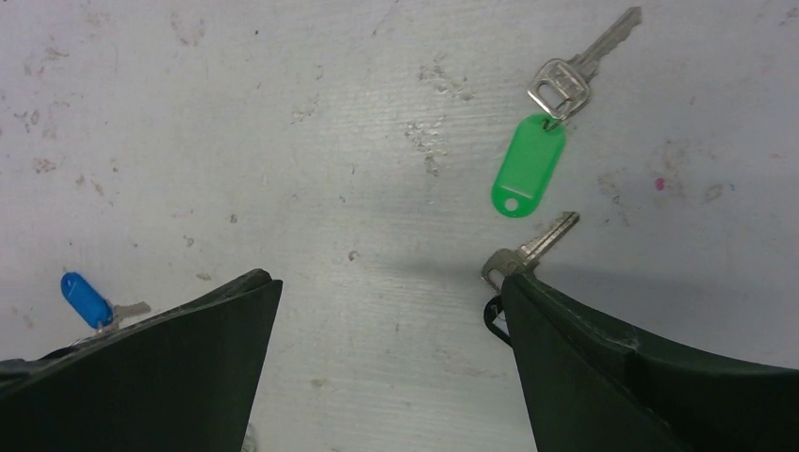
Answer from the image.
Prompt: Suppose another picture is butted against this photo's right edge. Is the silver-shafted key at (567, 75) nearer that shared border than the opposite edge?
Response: yes

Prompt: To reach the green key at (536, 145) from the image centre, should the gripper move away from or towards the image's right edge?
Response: towards

